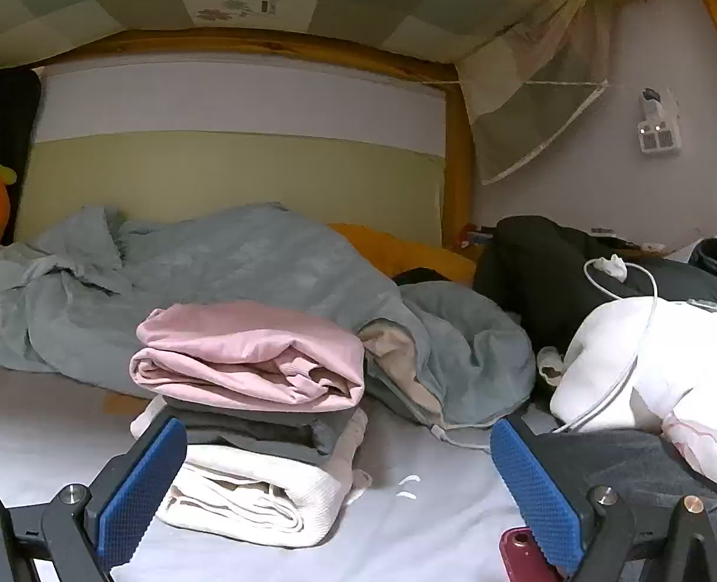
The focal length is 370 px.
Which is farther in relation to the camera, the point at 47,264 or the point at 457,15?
the point at 457,15

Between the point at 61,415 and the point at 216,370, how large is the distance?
0.27 meters

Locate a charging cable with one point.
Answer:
(631, 362)

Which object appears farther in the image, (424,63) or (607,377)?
(424,63)

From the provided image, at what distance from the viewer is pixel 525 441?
3.45 inches

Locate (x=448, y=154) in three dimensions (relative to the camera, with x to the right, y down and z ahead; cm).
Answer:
(31.2, -47.4, 117.6)

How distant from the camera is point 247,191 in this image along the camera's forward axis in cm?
100.5

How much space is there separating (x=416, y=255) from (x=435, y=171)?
395 millimetres

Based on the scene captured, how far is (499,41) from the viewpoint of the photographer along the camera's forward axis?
811 mm

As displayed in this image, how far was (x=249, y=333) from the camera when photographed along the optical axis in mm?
224

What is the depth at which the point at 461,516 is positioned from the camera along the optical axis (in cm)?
21.1

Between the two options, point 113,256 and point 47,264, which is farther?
point 113,256

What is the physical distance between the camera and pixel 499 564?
6.51 inches

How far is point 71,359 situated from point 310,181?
83.5 centimetres

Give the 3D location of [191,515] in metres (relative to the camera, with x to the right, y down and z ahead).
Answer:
(-0.111, 0.151, 0.193)

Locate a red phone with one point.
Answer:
(530, 581)

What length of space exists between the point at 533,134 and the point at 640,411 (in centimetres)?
75.8

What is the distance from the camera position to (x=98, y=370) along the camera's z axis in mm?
389

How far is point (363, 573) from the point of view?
163mm
